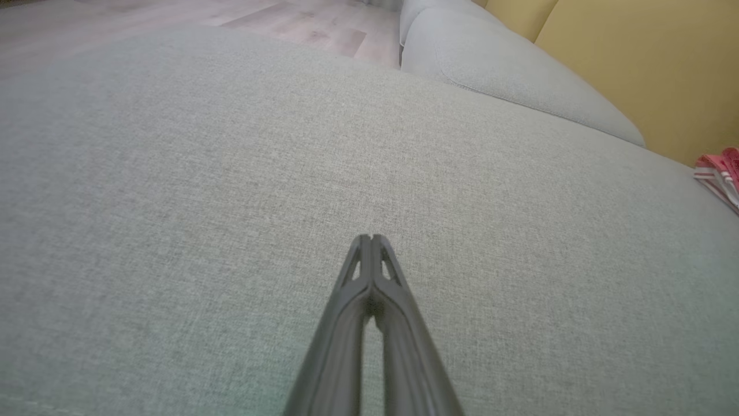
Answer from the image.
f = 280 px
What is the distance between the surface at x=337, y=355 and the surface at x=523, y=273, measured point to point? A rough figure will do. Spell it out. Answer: Six inches.
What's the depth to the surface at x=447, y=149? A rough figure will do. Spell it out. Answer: Ten inches.
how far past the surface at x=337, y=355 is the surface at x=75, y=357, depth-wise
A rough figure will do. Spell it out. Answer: Two inches.
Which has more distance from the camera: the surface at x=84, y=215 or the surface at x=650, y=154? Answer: The surface at x=650, y=154.
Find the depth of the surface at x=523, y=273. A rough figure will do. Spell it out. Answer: Seven inches.
